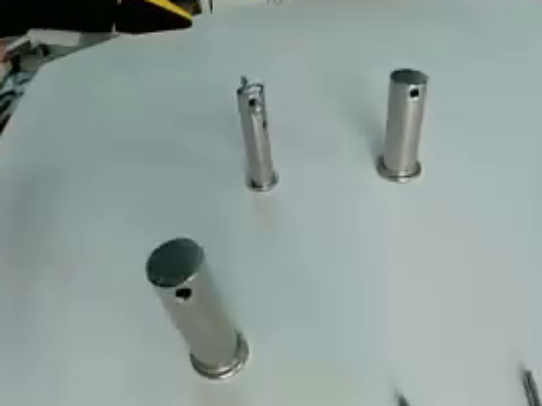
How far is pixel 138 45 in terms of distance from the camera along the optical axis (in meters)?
0.470

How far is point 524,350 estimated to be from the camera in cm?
15.4

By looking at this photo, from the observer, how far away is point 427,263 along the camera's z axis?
0.196 metres

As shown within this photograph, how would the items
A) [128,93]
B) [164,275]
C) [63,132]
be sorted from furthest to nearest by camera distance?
[128,93] → [63,132] → [164,275]

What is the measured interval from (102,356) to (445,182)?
0.682 feet

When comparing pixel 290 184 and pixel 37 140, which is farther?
pixel 37 140

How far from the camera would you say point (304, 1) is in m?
0.521

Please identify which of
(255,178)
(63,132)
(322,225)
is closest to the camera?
(322,225)

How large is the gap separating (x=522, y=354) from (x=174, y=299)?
145mm

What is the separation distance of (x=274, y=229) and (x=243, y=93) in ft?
0.235

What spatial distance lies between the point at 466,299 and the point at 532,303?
3.5 cm

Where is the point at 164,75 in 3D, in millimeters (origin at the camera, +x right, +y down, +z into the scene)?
(-102, -122, 387)

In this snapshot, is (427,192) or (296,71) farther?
(296,71)

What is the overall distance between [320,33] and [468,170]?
0.251m

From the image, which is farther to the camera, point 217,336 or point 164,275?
point 217,336

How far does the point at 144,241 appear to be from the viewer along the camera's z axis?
0.229m

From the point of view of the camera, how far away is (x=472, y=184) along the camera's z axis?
23.4cm

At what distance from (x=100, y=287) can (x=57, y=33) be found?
153mm

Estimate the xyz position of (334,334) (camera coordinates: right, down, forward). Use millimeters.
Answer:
(27, 56, 174)

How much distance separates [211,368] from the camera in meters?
0.163

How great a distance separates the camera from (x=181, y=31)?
48.1 centimetres

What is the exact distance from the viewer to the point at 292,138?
0.282m

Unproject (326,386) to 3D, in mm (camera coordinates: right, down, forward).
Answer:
(21, 72, 157)
